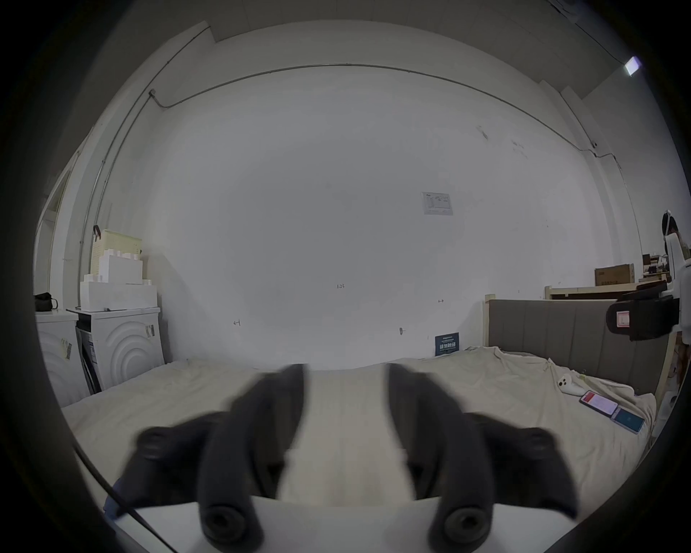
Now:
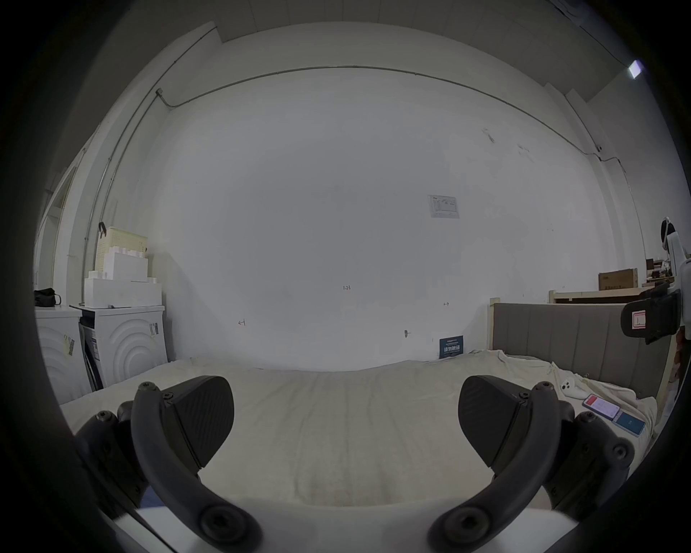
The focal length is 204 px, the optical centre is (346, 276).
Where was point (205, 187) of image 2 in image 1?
[199, 187]
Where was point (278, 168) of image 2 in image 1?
[271, 167]
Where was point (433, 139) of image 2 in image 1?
[426, 136]
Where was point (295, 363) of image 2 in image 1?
[290, 362]
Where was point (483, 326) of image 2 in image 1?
[478, 323]
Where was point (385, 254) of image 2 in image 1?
[379, 252]
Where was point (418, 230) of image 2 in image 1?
[411, 228]
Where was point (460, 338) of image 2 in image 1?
[456, 335]
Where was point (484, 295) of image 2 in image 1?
[479, 292]
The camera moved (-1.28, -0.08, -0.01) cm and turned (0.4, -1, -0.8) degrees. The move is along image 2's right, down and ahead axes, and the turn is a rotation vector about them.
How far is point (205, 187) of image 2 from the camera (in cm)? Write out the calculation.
In image 1: (199, 187)
Lens distortion: too large to triangulate
Estimated depth: about 117.7 cm
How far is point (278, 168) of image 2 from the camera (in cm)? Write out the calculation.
In image 1: (271, 167)
Lens distortion: too large to triangulate
Estimated depth: about 119.7 cm
